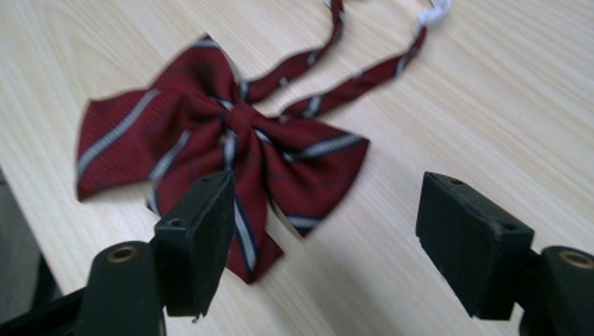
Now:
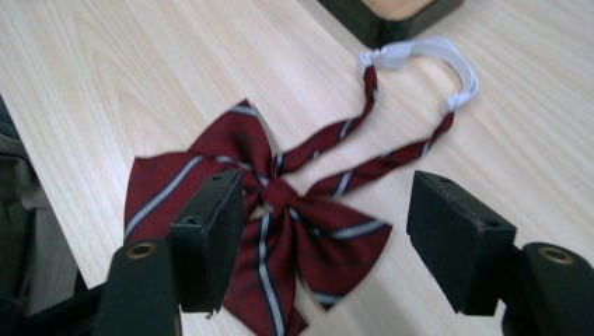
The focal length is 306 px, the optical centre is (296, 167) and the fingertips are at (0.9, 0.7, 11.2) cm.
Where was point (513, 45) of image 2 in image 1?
out of view
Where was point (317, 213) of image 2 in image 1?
[287, 134]
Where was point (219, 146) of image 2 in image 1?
[179, 80]
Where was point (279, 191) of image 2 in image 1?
[244, 113]
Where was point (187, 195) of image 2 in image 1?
[145, 128]
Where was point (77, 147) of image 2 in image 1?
[26, 97]
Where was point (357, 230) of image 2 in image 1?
[332, 144]
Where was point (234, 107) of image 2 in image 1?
[195, 43]
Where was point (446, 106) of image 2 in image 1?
[418, 24]
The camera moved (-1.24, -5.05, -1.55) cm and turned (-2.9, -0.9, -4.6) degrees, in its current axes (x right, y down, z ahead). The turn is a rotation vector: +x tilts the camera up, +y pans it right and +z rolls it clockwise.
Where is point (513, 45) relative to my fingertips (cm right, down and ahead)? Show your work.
Same point in image 1: out of view, so can't triangulate
Depth by eye ≈ 21.9 cm
Right of the camera ≈ 15.7 cm
Down from the camera ≈ -8.9 cm
From the fingertips = (right, down, depth) - fingertips = (15.7, -8.9, 21.9) - (0.9, 0.7, 11.2) = (14.8, -9.6, 10.7) cm
Is that point where the fingertips would close? no
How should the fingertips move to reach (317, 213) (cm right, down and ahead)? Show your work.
Same point in image 1: (287, 134)
Lens distortion: small
Without the rotation = (287, 134) rotated by (2.9, 0.9, 4.6) degrees = (295, 118)
Parallax in y = 118 - 213 = -95 px
Pixels from centre = 118 - 167 = -49 px
Depth = (focal length * move down - pixels from centre * move ahead) / parallax = (306 * (-5.05) - (-49) * (-1.55)) / (-95) = (-1545.3 - 75.95) / (-95) = -1621.25 / (-95) = 17.1 cm
Right of the camera = (x - centre x) * depth / focal length = (317 - 296) * 17.1 / 306 = 1.2 cm
Down from the camera = (y - centre y) * depth / focal length = (213 - 167) * 17.1 / 306 = 2.6 cm
From the fingertips = (right, down, depth) - fingertips = (1.2, 2.6, 17.1) - (0.9, 0.7, 11.2) = (0.3, 1.9, 5.9) cm
Is that point where the fingertips would close? no
